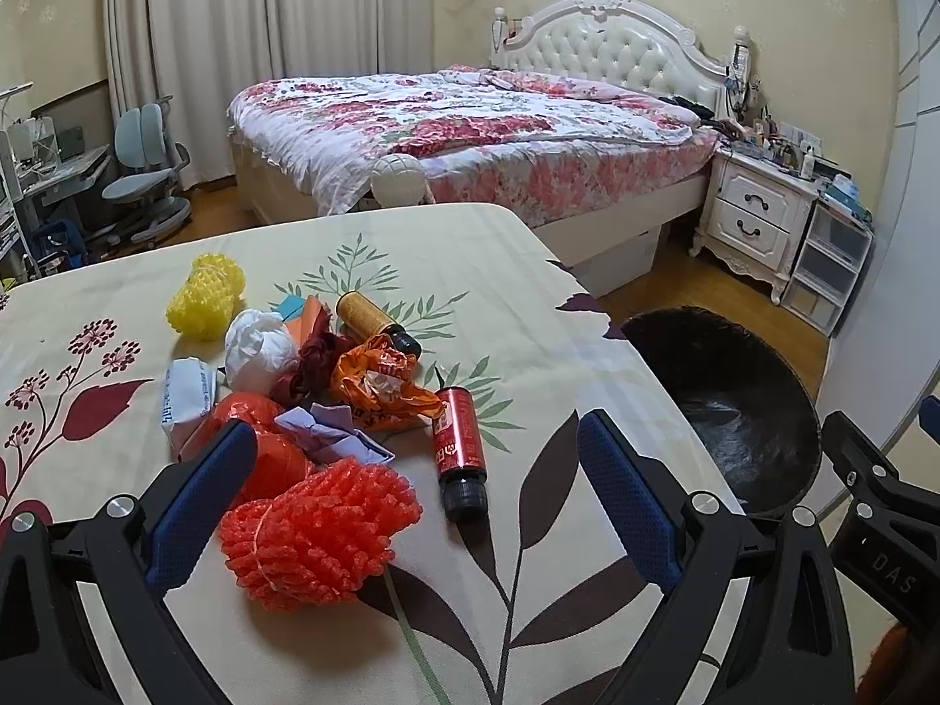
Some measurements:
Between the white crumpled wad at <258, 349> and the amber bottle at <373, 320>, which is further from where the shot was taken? The amber bottle
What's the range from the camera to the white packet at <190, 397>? About 21.1 cm
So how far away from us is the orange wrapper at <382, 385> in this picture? About 20.1 cm
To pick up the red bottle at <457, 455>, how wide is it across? About 2.3 cm
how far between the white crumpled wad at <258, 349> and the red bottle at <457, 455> About 12.6 cm
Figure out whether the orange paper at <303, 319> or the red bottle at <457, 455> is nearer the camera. The red bottle
